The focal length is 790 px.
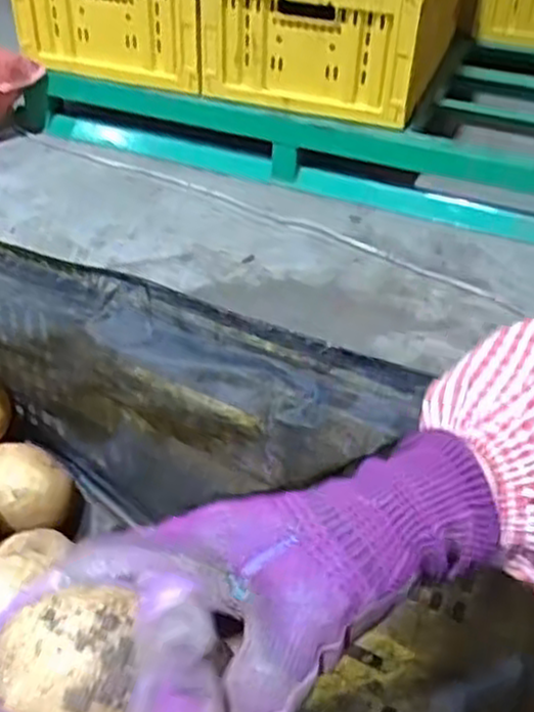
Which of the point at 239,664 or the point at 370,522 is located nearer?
the point at 239,664

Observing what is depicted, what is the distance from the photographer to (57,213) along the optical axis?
1458 mm

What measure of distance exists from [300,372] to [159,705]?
25.3 cm

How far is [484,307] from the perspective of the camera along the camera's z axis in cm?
131.3

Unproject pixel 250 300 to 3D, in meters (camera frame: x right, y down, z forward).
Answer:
(-0.028, -0.092, 1.321)

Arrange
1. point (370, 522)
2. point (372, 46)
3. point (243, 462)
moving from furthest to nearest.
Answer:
1. point (372, 46)
2. point (243, 462)
3. point (370, 522)

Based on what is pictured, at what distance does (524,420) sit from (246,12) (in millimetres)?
1335

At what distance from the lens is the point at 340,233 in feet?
4.834

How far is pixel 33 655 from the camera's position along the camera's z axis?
0.230 m

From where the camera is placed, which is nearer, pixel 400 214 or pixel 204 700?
pixel 204 700

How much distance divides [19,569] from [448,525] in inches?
13.74

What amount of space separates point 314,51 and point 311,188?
10.12 inches

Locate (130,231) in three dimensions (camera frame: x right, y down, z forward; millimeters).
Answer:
(-248, -224, 1440)

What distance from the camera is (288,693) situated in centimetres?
24.0

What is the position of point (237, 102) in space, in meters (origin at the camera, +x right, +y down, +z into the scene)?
(-0.057, -0.488, 1.549)

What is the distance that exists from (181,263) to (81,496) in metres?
0.756

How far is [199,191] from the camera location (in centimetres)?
157.1

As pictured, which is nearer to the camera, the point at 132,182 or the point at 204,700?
the point at 204,700

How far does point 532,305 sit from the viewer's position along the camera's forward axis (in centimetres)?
136.9

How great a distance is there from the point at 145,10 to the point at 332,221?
52.6cm

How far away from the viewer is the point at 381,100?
4.945 ft

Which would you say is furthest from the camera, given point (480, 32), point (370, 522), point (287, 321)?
point (480, 32)

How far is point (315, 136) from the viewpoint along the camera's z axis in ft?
4.992
